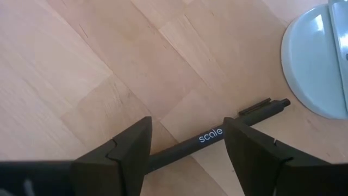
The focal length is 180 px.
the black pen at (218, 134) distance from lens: 13 centimetres
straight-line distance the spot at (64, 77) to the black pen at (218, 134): 12 centimetres
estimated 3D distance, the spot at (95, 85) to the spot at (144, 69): 4 centimetres
